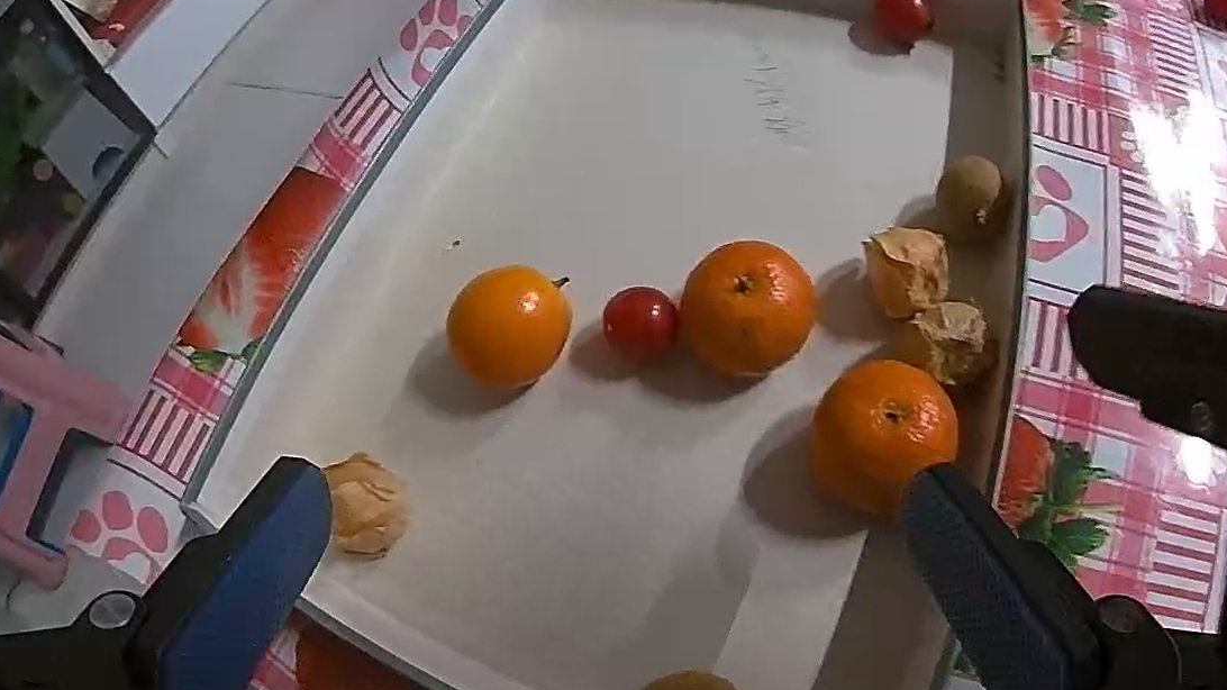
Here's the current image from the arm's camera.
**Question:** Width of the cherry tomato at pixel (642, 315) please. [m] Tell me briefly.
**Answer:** Looks like 0.021 m.

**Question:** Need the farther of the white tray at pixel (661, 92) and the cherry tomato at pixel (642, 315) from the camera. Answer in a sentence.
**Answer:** The white tray sits farther back.

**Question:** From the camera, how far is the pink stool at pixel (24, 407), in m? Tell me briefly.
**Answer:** Close to 0.740 m.

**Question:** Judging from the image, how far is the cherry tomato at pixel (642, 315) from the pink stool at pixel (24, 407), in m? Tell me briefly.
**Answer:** Around 1.060 m, point to point.

